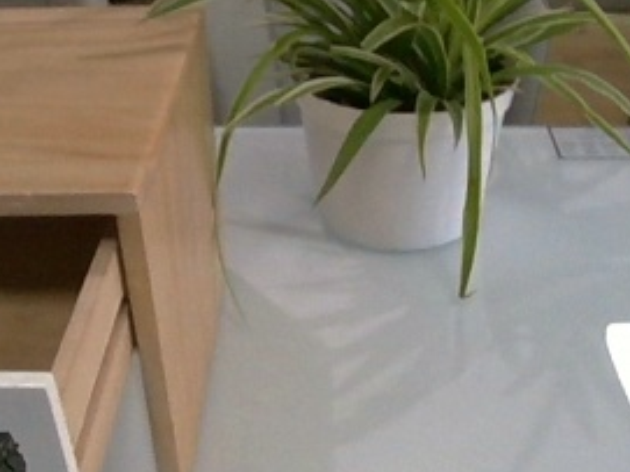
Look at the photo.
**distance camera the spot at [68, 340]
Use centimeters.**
37.2 centimeters

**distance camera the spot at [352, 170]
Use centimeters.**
71.4 centimeters

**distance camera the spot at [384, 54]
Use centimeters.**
66.8 centimeters

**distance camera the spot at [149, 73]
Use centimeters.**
53.7 centimeters

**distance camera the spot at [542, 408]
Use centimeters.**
60.5 centimeters

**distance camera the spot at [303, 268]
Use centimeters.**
75.1 centimeters

